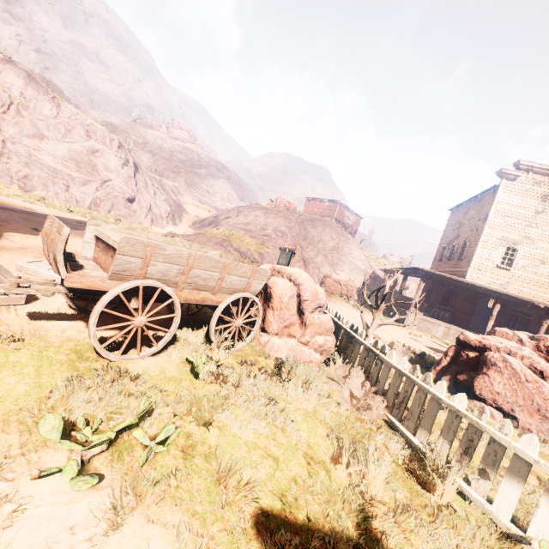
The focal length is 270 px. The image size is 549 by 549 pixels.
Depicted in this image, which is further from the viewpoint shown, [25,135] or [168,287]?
[25,135]

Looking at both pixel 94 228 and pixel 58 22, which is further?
pixel 58 22

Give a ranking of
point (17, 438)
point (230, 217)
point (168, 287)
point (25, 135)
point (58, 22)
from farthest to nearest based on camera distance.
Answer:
1. point (58, 22)
2. point (230, 217)
3. point (25, 135)
4. point (168, 287)
5. point (17, 438)

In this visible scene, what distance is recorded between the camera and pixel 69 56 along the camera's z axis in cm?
7325

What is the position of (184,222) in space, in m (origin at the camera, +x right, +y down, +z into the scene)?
(-13.40, -7.76, 41.03)

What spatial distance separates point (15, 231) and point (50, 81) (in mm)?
75280

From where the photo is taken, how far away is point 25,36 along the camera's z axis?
67375 millimetres

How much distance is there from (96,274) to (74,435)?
218cm

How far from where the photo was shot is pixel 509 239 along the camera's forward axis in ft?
62.0

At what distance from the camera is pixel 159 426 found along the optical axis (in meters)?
2.64

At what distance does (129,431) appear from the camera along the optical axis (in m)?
2.49

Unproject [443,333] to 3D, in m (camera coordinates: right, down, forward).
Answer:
(10.02, 3.49, 16.31)

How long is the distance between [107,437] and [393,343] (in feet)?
28.8

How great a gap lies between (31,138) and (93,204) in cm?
747

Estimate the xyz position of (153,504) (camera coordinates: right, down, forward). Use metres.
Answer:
(-0.87, 1.65, 1.97)

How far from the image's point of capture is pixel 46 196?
22969mm

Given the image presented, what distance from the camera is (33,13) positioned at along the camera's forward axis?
233ft

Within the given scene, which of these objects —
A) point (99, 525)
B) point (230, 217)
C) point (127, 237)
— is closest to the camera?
point (99, 525)

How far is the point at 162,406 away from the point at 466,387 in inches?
266

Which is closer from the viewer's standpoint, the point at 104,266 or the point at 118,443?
the point at 118,443

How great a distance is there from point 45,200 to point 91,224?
24.8 m

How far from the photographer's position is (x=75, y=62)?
73625 millimetres

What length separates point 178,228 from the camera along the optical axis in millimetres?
36562
